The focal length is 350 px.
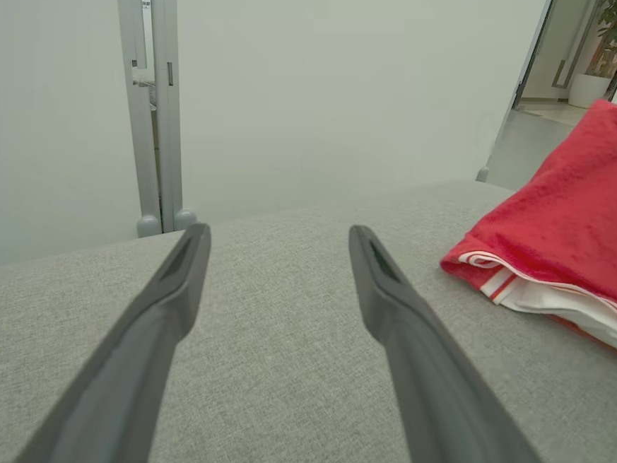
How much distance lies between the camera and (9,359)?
0.184m

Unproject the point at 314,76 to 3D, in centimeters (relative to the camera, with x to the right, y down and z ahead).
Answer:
(1.3, -30.1, 66.1)

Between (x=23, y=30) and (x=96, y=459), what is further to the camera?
(x=23, y=30)

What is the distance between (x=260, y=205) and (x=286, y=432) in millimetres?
586

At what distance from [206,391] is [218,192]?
0.517 meters

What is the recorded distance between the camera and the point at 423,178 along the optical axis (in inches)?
39.58

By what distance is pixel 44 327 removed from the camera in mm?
209

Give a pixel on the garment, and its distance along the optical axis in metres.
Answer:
(601, 214), 0.300 metres

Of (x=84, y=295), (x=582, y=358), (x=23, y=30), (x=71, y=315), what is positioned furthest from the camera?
(x=23, y=30)

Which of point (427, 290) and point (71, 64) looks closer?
point (427, 290)

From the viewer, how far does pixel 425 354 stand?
0.230ft

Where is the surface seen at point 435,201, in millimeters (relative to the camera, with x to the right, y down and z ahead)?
(183, -44, 521)

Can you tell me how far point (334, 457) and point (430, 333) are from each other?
0.136 metres

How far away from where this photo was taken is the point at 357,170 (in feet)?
2.783

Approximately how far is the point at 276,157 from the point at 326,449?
59.0 cm

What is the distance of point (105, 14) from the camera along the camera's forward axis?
0.430 m

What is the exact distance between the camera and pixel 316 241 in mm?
362

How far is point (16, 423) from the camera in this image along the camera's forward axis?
0.155 meters
